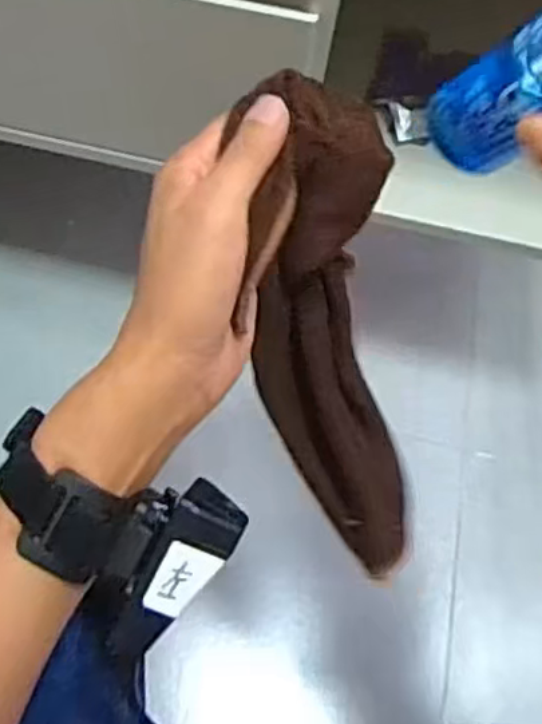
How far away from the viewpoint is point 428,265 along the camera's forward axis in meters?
0.959

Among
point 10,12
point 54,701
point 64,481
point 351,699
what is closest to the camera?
point 64,481

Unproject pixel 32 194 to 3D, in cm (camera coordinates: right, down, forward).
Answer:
(-30.2, -21.2, 100.7)

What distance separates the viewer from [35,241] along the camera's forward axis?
3.387 feet

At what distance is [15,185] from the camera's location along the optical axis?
991mm

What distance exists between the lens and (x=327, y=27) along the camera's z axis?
503mm

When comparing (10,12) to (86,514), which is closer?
(86,514)

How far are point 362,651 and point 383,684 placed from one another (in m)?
0.033

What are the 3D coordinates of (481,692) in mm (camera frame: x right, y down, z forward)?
(197, 301, 887)

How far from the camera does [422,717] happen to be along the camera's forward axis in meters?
0.871

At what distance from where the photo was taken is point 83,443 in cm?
32.8

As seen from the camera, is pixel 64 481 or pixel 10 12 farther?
pixel 10 12

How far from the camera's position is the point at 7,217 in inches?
39.23

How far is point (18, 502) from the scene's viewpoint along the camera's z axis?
1.096 feet

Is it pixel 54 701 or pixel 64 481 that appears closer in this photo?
pixel 64 481

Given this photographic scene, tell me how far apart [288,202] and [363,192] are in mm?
36

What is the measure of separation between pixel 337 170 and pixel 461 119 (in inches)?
2.21

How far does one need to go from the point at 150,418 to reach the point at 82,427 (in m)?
0.026

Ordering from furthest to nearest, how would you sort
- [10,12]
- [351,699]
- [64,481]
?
[351,699] → [10,12] → [64,481]

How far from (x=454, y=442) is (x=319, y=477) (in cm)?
52.8

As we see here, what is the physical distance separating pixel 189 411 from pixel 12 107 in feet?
1.912

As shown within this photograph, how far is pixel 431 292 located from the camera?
0.962 meters

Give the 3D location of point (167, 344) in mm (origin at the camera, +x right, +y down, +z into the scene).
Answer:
(-41, -9, 327)
